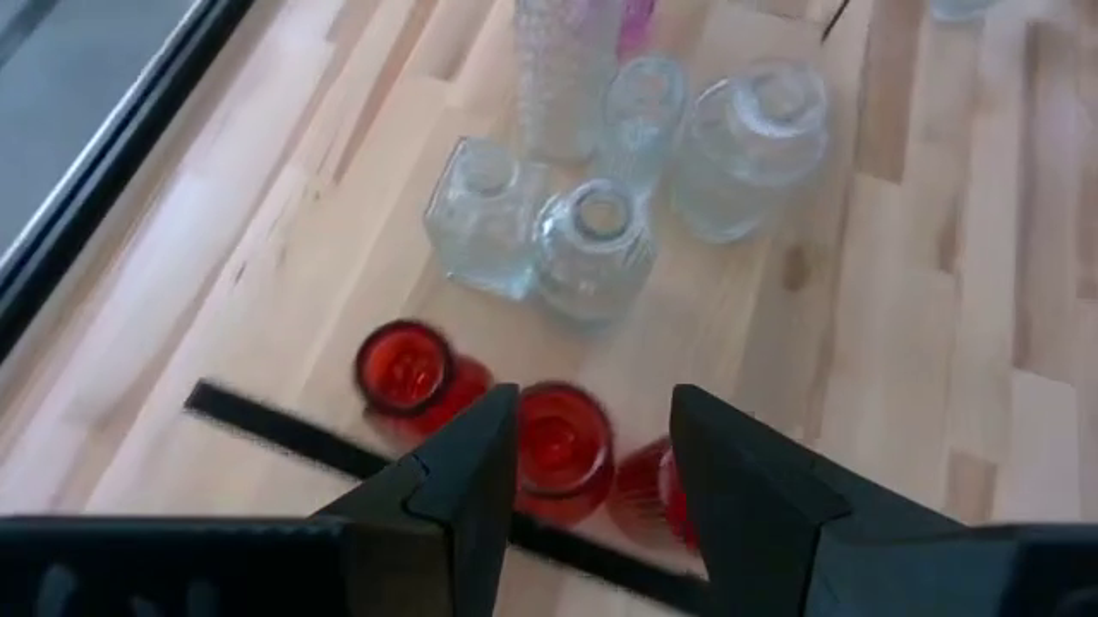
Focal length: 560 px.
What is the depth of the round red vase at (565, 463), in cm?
21.5
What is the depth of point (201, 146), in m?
0.405
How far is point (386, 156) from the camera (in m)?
0.409
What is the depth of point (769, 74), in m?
0.274
